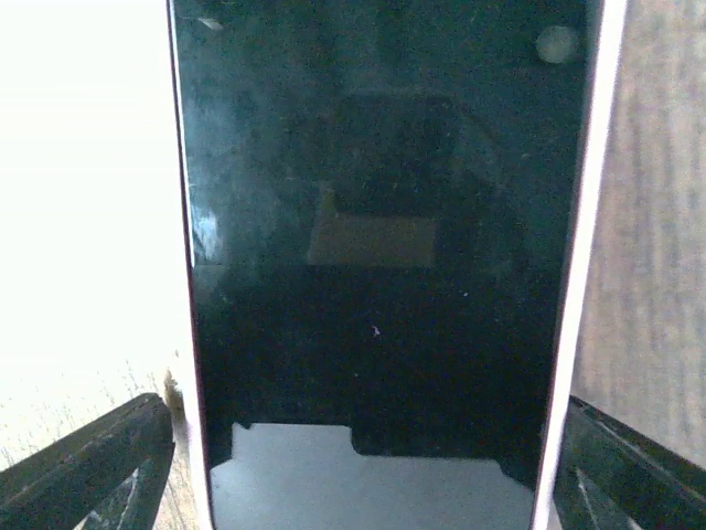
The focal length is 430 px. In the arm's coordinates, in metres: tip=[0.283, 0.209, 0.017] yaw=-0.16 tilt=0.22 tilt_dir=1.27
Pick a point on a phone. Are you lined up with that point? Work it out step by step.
Phone: pixel (393, 159)
Going straight down, the gripper lands at: (358, 420)
Offset right in the picture ≈ 0.006 m
Offset up in the picture ≈ 0.056 m
Picture right, in the arm's axes = (cos(yaw), sin(yaw)) = (cos(-0.16), sin(-0.16)) = (0.987, -0.159)
Picture up, in the arm's axes = (-sin(yaw), cos(yaw)) = (0.159, 0.987)
Move = offset right × picture right + offset up × picture up = 0.006 × (0.987, -0.159) + 0.056 × (0.159, 0.987) = (0.015, 0.054) m
New position = tip + move = (0.283, 0.209) + (0.015, 0.054) = (0.298, 0.263) m
Distance to move = √(0.015² + 0.054²) = 0.056 m
Lined up (within 0.02 m)? 0.056 ≥ 0.02, so no
